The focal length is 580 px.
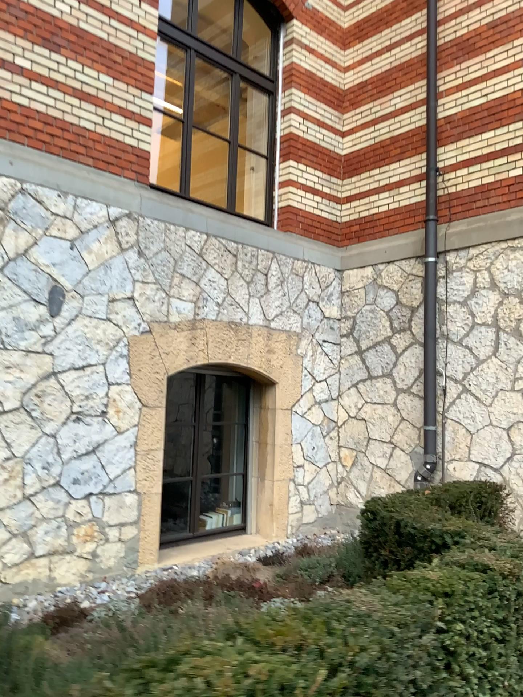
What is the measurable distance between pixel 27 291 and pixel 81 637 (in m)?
2.28

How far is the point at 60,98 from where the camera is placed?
14.4 feet

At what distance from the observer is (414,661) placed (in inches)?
65.0

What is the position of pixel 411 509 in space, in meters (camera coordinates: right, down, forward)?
(0.81, 0.90, 3.09)

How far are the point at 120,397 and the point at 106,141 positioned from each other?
6.73 feet

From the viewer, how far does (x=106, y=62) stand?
15.4 feet

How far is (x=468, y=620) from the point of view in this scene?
189 centimetres

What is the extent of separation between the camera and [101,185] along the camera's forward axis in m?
4.52

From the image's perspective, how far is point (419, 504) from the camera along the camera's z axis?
3268mm

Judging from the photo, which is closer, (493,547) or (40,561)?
(493,547)

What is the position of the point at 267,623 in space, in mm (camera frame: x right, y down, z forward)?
(17, 731, 1492)

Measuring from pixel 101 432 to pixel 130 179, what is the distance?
6.77ft

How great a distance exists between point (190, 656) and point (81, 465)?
10.3 feet

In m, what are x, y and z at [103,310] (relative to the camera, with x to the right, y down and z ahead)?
(-1.21, -0.24, 4.44)

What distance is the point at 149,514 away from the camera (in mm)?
4613

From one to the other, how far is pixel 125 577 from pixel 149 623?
1733mm

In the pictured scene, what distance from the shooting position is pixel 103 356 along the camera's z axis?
4414 millimetres

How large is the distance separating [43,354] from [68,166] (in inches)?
56.8

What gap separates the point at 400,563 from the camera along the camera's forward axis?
3.05m
